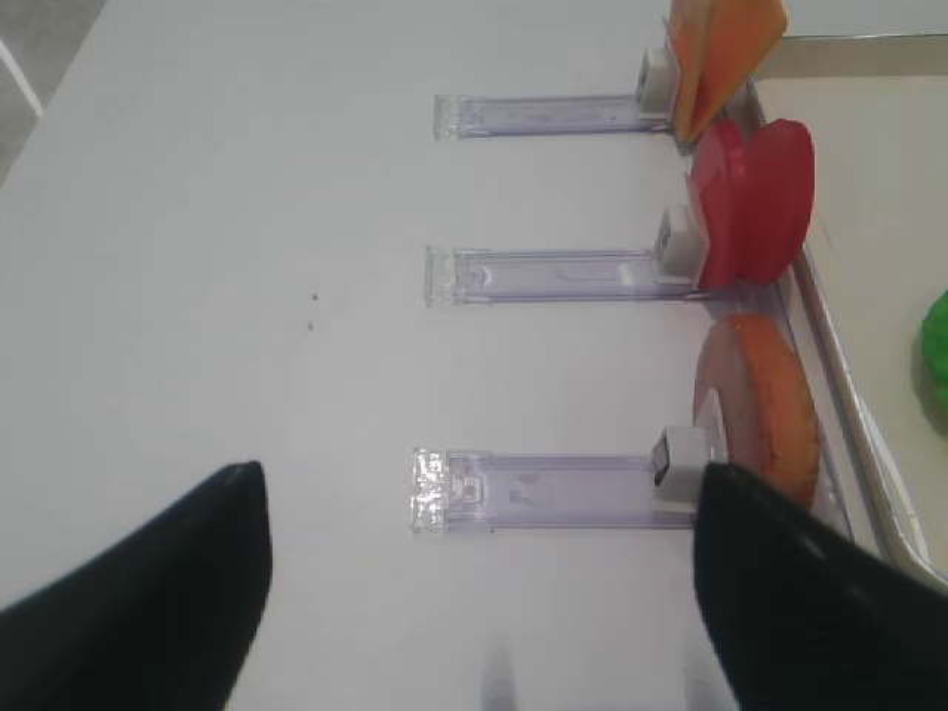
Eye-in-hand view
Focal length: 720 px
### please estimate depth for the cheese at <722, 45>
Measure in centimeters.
41.9 cm

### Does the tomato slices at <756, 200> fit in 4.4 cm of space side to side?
no

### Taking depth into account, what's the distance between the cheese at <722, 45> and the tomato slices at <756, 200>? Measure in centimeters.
12.9 cm

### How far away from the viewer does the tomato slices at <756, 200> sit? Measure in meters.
0.340 m

